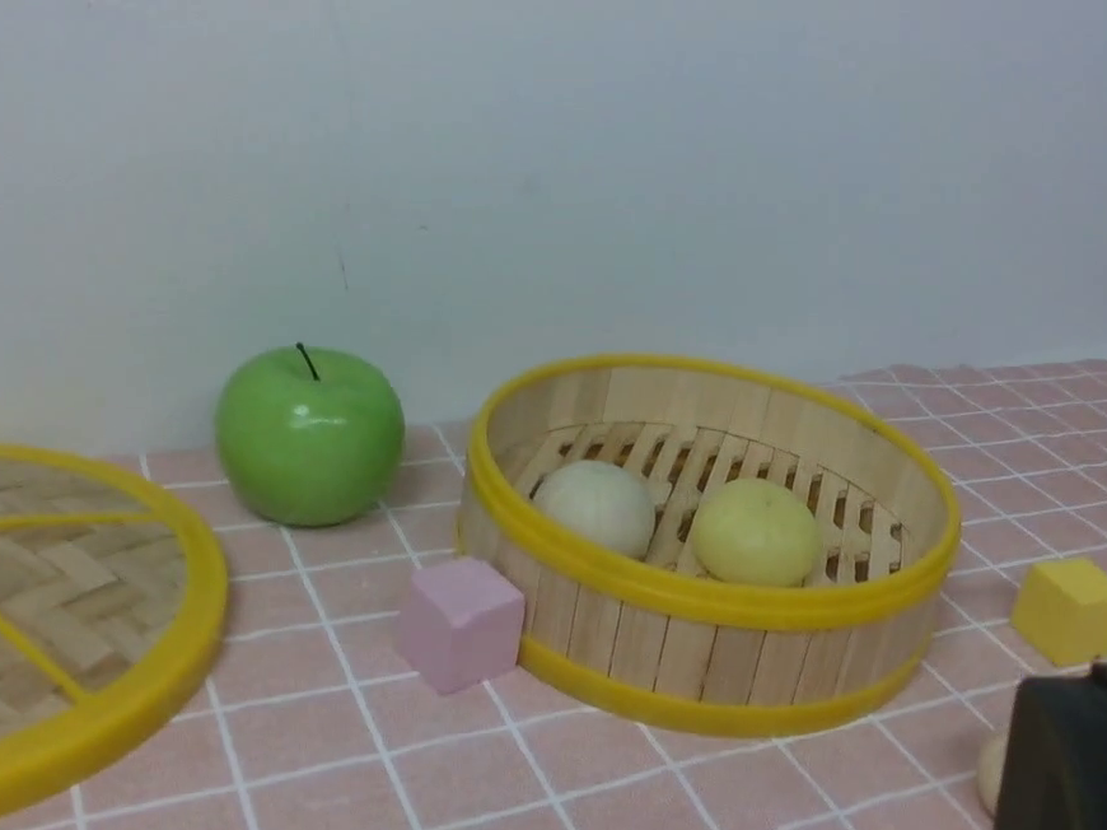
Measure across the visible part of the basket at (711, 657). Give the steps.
True span ≈ 19.9 cm
Edges: (465, 488), (938, 606)
Span in pixels = sqrt((938 - 465)^2 + (606 - 488)^2) = 487 px
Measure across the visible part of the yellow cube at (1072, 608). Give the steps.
True span ≈ 4.7 cm
Edges: (1037, 648), (1104, 573)
Span in pixels = sqrt((1104 - 1037)^2 + (648 - 573)^2) = 101 px
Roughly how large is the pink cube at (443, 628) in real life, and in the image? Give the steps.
True span ≈ 5.2 cm
Edges: (396, 641), (524, 607)
Span in pixels = sqrt((524 - 396)^2 + (641 - 607)^2) = 132 px
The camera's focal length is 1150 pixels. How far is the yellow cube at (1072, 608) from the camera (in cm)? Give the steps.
Distance = focal length * true span / span in pixels = 1150 * 4.7 / 101 = 53.5 cm
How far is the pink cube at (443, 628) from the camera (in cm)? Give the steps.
Distance = focal length * true span / span in pixels = 1150 * 5.2 / 132 = 45.3 cm
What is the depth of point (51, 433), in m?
0.52
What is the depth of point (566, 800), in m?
0.40
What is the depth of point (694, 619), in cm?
41.4
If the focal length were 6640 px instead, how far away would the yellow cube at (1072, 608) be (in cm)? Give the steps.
Distance = focal length * true span / span in pixels = 6640 * 4.7 / 101 = 309.0 cm
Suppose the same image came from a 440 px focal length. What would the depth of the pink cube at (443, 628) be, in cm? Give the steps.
Distance = focal length * true span / span in pixels = 440 * 5.2 / 132 = 17.3 cm
